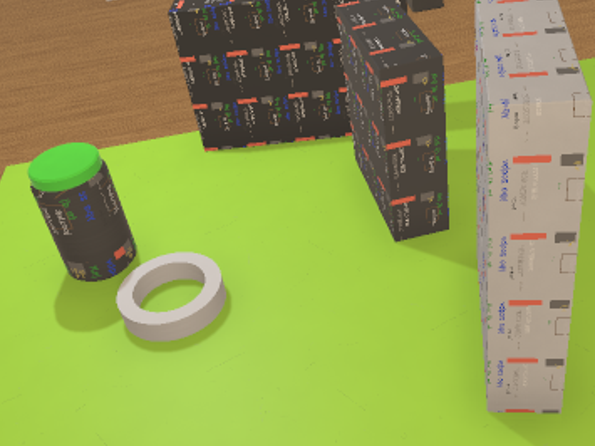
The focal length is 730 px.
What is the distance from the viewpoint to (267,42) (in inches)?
35.85

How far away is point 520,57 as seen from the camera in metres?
0.476

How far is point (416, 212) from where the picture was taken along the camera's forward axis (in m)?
0.775

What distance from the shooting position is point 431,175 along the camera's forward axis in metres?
0.751

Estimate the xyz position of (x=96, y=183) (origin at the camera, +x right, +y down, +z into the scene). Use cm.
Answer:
(-20.6, -4.1, 75.7)

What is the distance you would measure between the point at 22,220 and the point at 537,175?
698mm

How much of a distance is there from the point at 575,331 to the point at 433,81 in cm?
26.3

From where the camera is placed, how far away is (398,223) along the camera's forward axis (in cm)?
77.9

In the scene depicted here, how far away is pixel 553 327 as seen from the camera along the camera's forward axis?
0.534m

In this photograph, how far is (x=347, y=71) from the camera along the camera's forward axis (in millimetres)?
840

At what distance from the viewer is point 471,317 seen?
0.689 metres

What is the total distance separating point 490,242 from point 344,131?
1.675 ft

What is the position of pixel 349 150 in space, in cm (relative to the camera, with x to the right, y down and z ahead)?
(6.9, -9.6, 95.9)

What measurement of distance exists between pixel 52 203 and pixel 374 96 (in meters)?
0.342

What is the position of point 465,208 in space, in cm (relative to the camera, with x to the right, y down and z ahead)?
(18.9, -1.7, 82.2)

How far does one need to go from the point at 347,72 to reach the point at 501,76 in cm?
39.8

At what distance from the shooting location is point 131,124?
249.7cm
